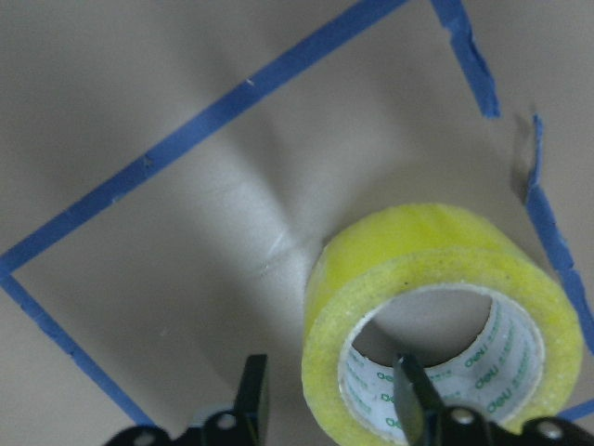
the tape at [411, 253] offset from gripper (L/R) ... Right 2.7 centimeters
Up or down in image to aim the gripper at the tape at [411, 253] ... Up
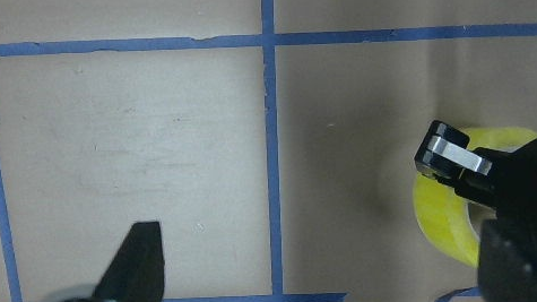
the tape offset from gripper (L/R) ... Right 10.3 centimeters
